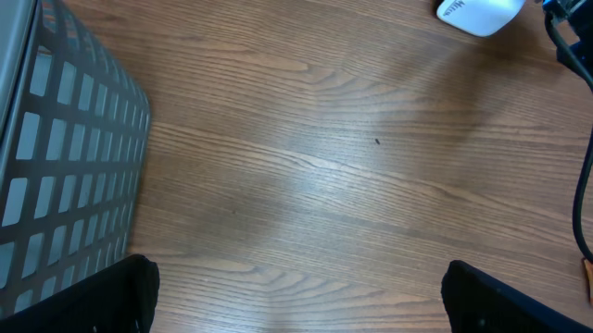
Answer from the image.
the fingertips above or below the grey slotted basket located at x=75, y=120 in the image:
below
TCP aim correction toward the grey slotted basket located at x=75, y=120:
left 15.5 cm and up 1.0 cm
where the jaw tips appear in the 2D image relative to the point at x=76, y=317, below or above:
above
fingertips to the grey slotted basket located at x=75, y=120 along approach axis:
13.0 cm
